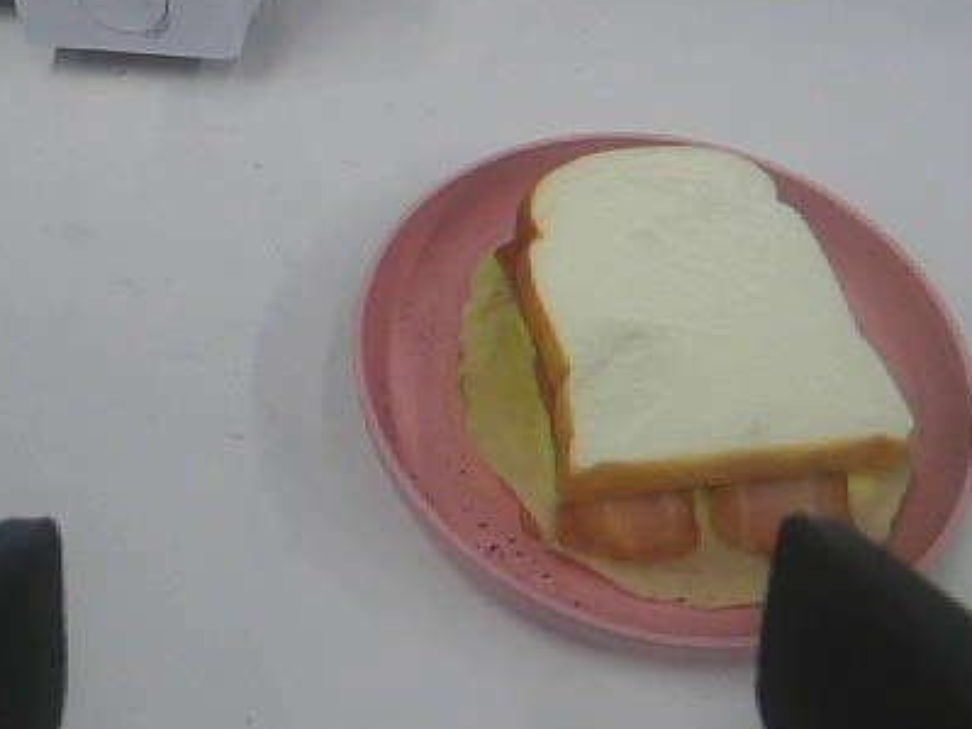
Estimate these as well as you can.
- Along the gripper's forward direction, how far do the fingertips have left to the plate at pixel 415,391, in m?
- It's 0.283 meters.
